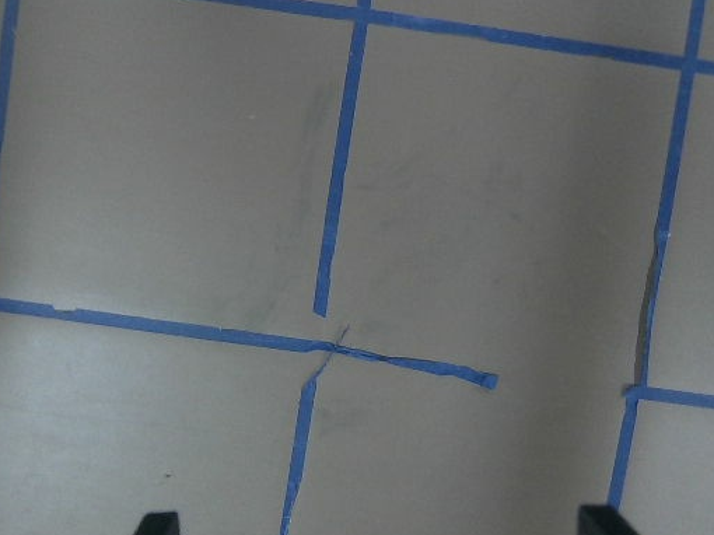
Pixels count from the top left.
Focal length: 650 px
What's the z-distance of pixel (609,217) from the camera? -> around 480 mm
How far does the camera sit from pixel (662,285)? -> around 484 mm
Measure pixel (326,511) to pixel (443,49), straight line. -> around 344 mm
